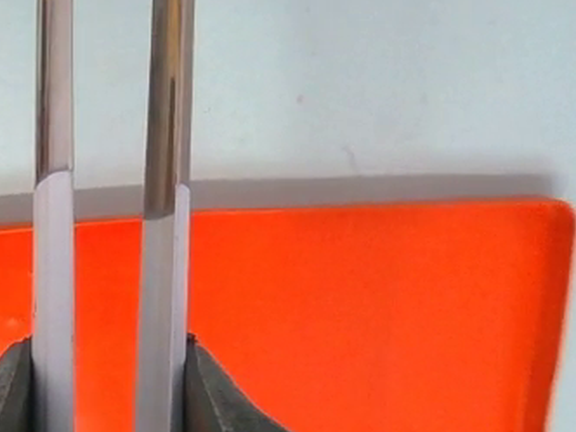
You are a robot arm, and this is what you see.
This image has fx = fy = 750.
Query: i need the depth for pixel (255, 127)
Result: 33.3 centimetres
Query: Work out whether pixel (210, 25) or pixel (524, 141) is the more distant one.
Result: Pixel (524, 141)
Query: Work out how far pixel (524, 141) is from pixel (210, 25).
Result: 17.2 centimetres
Query: How much distance separates the camera from pixel (228, 9)?
Result: 31.7 centimetres
Query: Report the depth value at pixel (432, 32).
Result: 36.3 centimetres
Query: Please report the distance between the lens and pixel (91, 222).
Result: 30.4 centimetres
Query: How far does pixel (222, 252) lie from the point of view of this shot?
Result: 33.7 centimetres
